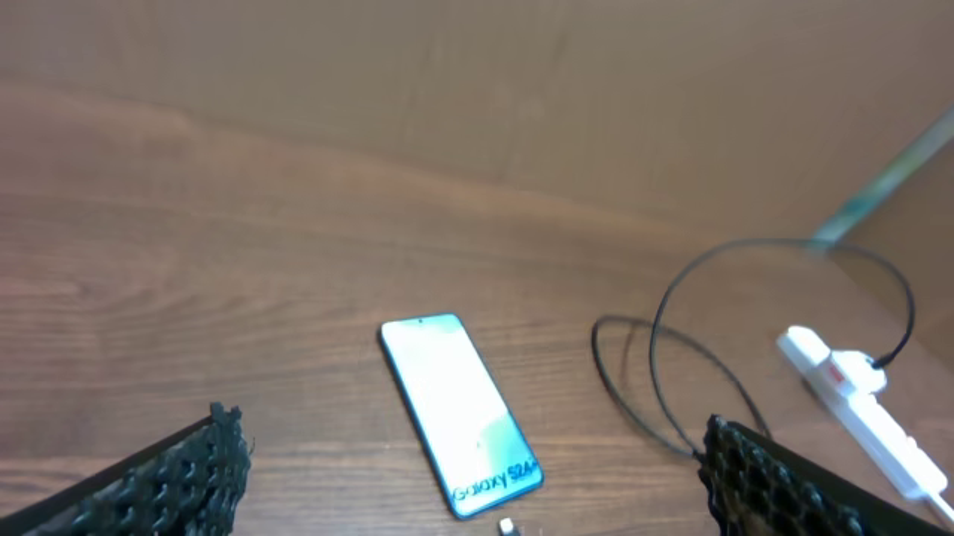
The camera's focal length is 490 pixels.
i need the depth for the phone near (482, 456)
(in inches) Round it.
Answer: Depth: 13 inches.
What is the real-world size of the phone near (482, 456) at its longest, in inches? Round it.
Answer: Around 6 inches, longest side.
